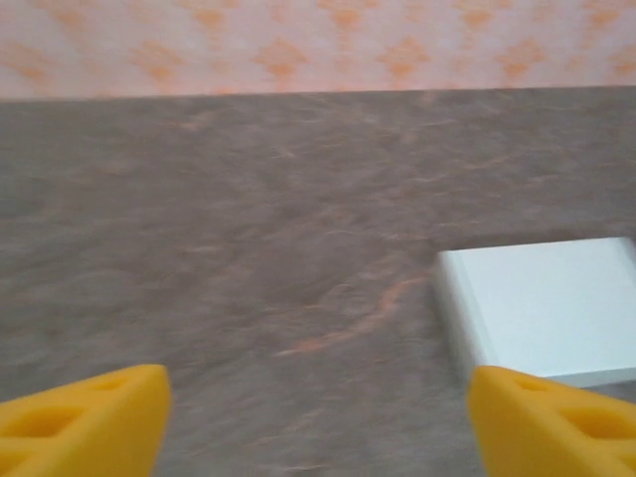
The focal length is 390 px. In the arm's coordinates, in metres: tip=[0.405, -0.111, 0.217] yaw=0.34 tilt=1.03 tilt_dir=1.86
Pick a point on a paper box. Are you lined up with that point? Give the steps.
Paper box: pixel (547, 307)
Spot straight below the gripper: (297, 454)
Gap right in the picture ≈ 0.180 m
Gap up in the picture ≈ 0.092 m
Picture right, in the arm's axes = (cos(yaw), sin(yaw)) = (cos(0.34), sin(0.34)) = (0.943, 0.333)
Picture up, in the arm's axes = (-sin(yaw), cos(yaw)) = (-0.333, 0.943)
Move = gap right × picture right + gap up × picture up = 0.180 × (0.943, 0.333) + 0.092 × (-0.333, 0.943) = (0.139, 0.147) m
New position = tip + move = (0.405, -0.111) + (0.139, 0.147) = (0.544, 0.036) m
Length of the move = √(0.139² + 0.147²) = 0.202 m
Lined up (within 0.02 m)? 0.202 ≥ 0.02, so no
